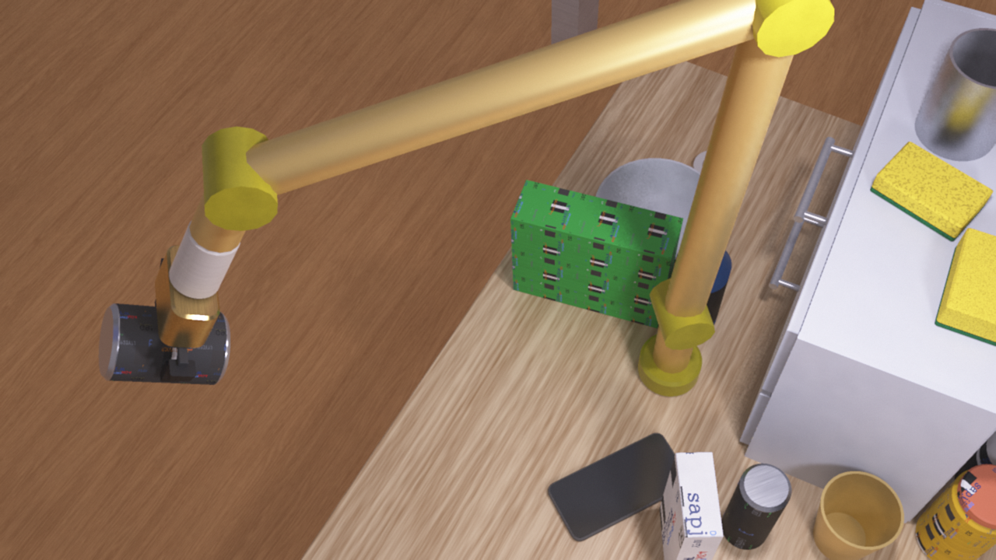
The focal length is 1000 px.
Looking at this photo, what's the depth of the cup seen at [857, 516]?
1.139 meters
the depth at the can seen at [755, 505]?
1.025 meters
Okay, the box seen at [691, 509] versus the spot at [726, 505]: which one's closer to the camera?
The box seen at [691, 509]
